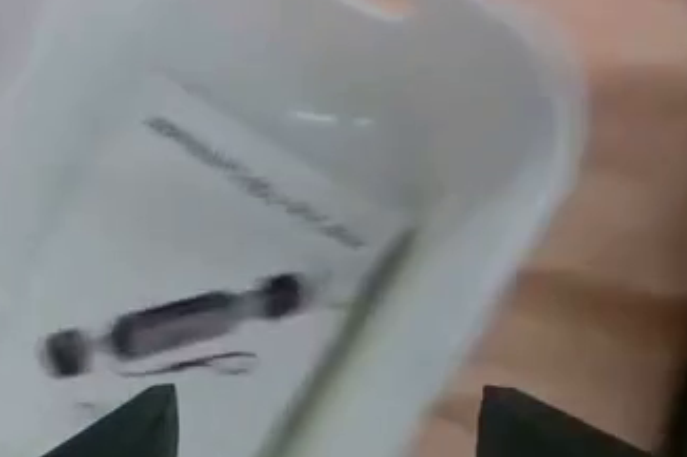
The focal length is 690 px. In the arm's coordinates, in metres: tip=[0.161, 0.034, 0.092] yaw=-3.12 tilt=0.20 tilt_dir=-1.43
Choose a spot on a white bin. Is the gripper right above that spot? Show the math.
White bin: at (470, 55)
Spot straight below the gripper: (321, 314)
Error right in the picture: about 0.043 m
Error up in the picture: about 0.078 m
Picture right, in the arm's axes = (cos(yaw), sin(yaw)) = (cos(-3.12), sin(-3.12)) = (-1.000, -0.022)
Picture up, in the arm's axes = (-sin(yaw), cos(yaw)) = (0.022, -1.000)
Move = error right * picture right + error up * picture up = 0.043 * (-1.000, -0.022) + 0.078 * (0.022, -1.000) = (-0.041, -0.079) m
Goal = tip + move = (0.161, 0.034) + (-0.041, -0.079) = (0.120, -0.045) m
Distance to move = sqrt((-0.041)^2 + (-0.079)^2) = 0.089 m
Lined up (within 0.02 m)? 0.089 >= 0.02, so no
